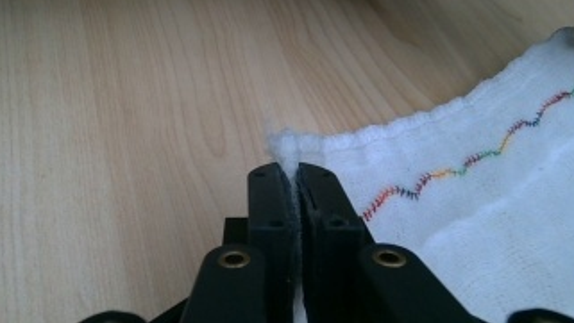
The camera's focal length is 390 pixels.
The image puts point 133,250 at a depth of 13 cm.
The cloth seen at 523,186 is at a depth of 19 cm.
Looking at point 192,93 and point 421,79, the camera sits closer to point 192,93.
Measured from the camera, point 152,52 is 17 cm away.
